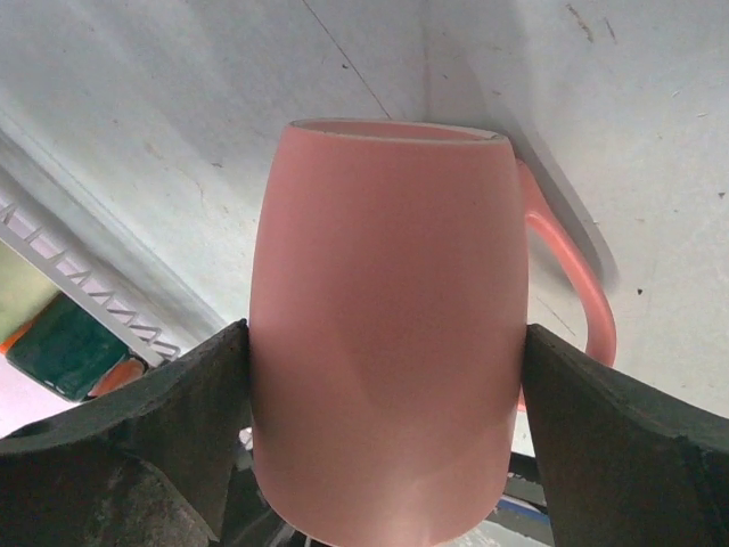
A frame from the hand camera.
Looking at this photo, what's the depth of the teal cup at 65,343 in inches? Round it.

19 inches

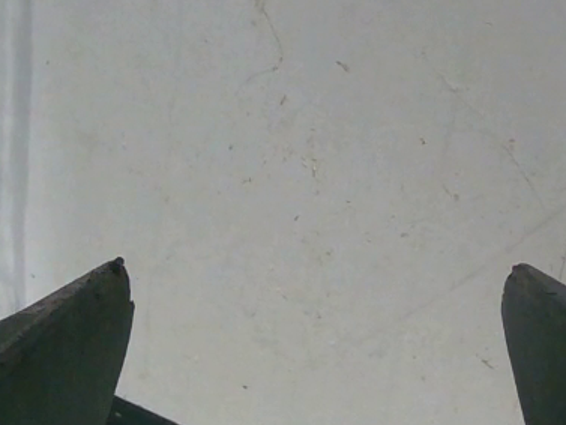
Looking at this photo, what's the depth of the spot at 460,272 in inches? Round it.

12 inches

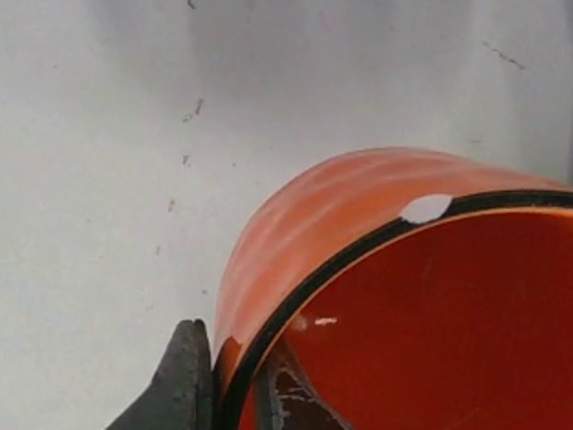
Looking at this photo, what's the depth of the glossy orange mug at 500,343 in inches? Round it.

7 inches

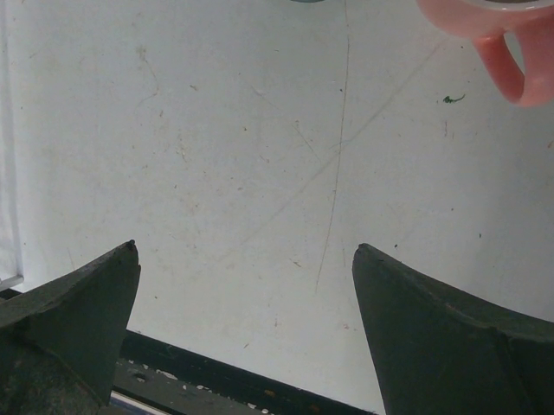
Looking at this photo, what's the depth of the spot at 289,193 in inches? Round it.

12 inches

